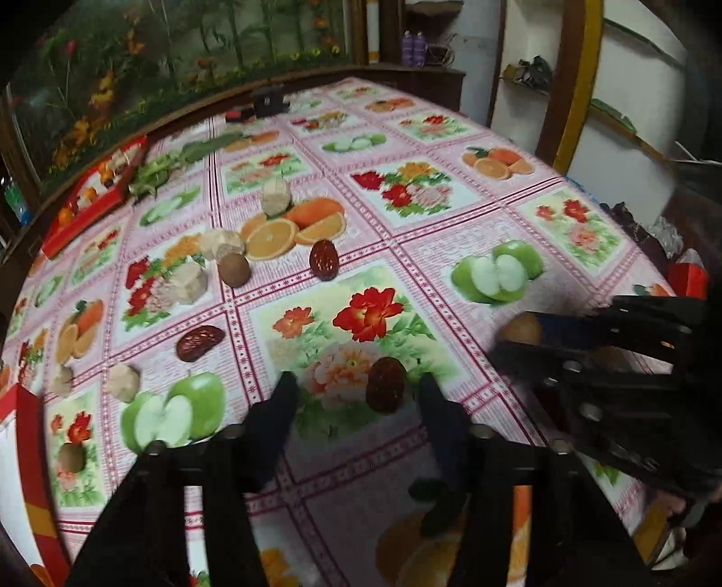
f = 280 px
Prompt: Can you estimate how wide the brown round fruit at (387, 374) actually is? A rough figure will do.
Response: 2 cm.

Prompt: length the brown round fruit at (387, 374) please
A rough figure will do.
Response: 3 cm.

